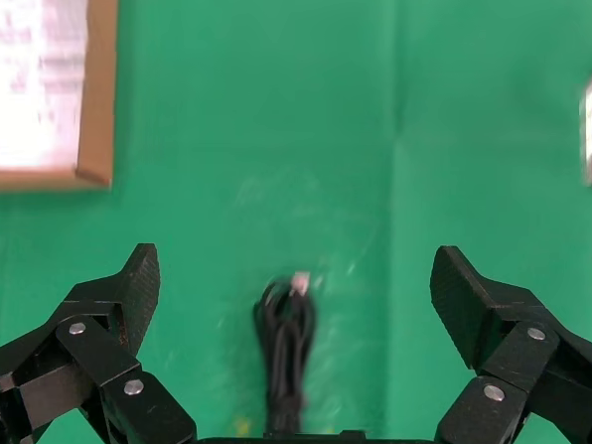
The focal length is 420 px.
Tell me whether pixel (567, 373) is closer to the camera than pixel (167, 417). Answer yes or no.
No.
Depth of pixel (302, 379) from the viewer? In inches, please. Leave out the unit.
12.7
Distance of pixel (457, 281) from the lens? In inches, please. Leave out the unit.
5.5
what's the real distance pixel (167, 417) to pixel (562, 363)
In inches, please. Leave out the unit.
3.7
